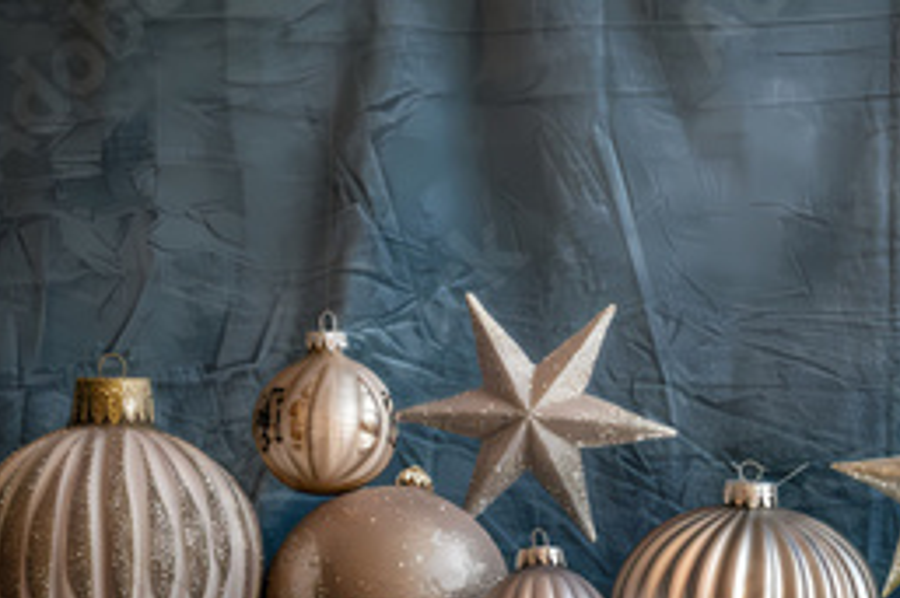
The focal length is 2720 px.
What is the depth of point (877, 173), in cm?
110.9
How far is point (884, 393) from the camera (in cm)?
111.1
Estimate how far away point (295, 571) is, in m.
1.023
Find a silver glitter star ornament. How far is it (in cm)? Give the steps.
Position in the image: (534, 417)
Edge pixels: (400, 410), (674, 435)
Span in pixels = sqrt((674 - 400)^2 + (435 - 410)^2) = 275 px
Actual span ≈ 10.7 cm
Depth = focal length * actual span / span in pixels = 2720 * 10.7 / 275 = 105.8 cm
